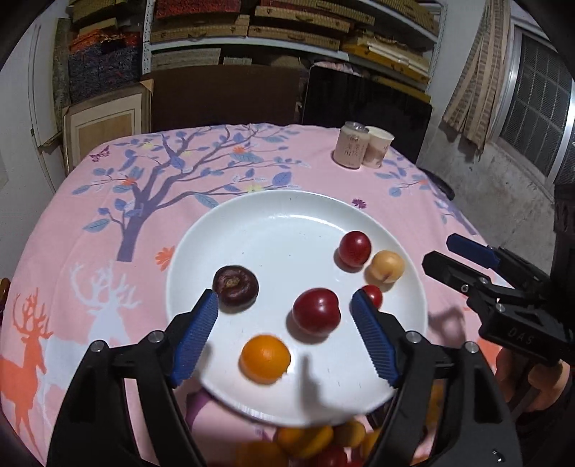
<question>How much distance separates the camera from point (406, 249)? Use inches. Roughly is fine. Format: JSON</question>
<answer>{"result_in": 12}</answer>
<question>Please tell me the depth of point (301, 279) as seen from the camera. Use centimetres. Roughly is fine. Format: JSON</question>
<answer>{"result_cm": 23}</answer>
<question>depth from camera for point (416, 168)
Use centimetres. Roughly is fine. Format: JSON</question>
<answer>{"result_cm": 49}</answer>
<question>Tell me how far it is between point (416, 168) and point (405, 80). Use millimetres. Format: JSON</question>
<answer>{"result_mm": 1207}</answer>
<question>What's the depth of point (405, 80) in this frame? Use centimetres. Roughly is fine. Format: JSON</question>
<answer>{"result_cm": 109}</answer>
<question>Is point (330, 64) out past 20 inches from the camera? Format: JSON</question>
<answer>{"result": true}</answer>
